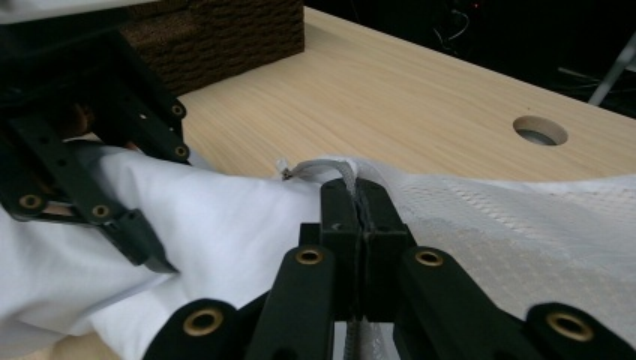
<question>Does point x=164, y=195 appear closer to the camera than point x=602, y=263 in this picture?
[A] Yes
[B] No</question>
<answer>A</answer>
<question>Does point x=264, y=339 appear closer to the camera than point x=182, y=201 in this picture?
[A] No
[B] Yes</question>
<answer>B</answer>
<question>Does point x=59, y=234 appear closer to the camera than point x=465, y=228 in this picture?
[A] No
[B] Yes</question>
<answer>B</answer>
